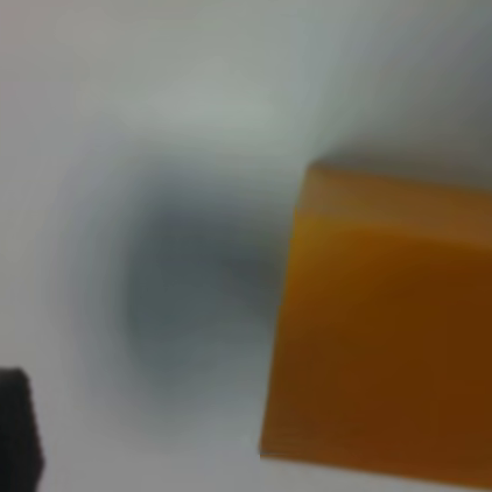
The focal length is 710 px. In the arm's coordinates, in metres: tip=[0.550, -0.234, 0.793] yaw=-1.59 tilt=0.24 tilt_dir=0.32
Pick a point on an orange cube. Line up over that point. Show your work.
Orange cube: pixel (417, 290)
Where the gripper would land: (314, 389)
Error right in the picture ≈ 0.014 m
Error up in the picture ≈ 0.023 m
Picture right, in the arm's axes = (cos(yaw), sin(yaw)) = (cos(-1.59), sin(-1.59)) = (-0.019, -1.000)
Picture up, in the arm's axes = (-sin(yaw), cos(yaw)) = (1.000, -0.019)
Move = error right · picture right + error up · picture up = 0.014 · (-0.019, -1.000) + 0.023 · (1.000, -0.019) = (0.023, -0.014) m
Goal = tip + move = (0.550, -0.234) + (0.023, -0.014) = (0.573, -0.248) m
Length of the move = √(0.023² + (-0.014)²) = 0.027 m
Lined up before moving (within 0.02 m)? 0.027 ≥ 0.02, so no
